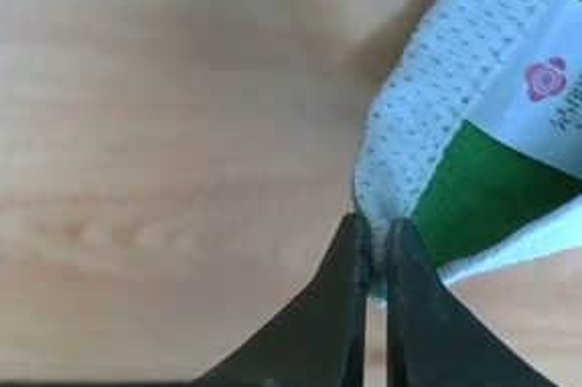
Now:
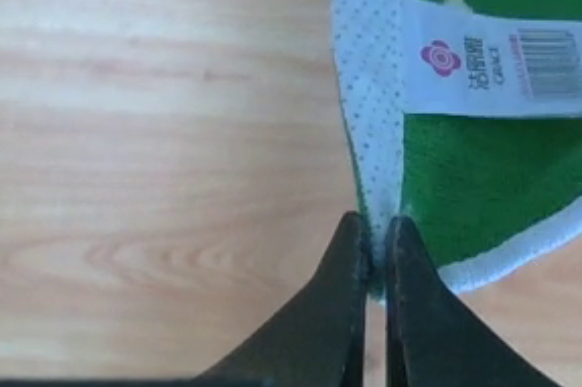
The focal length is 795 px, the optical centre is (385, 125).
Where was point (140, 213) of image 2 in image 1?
[30, 172]
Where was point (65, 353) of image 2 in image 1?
out of view
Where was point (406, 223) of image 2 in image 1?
on the gripper
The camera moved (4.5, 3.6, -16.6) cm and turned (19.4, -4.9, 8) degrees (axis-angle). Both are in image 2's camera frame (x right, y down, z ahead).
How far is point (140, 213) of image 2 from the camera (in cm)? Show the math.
Match in image 1: (30, 172)
Lens distortion: small
Corrected for the turn = (30, 172) rotated by (-19.4, 4.9, -8) degrees = (111, 501)
Parallax in y = 501 − 213 = 288 px
Pixels from centre = 501 − 125 = 376 px
Depth = (focal length × move down − pixels from centre × move ahead) / parallax = (795 × 3.6 − 376 × (-16.6)) / 288 = (2862 − (-6241.6)) / 288 = 9103.6 / 288 = 31.6 cm
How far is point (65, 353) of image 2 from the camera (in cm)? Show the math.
Match in image 1: out of view, so can't triangulate
Depth ≈ 33.7 cm
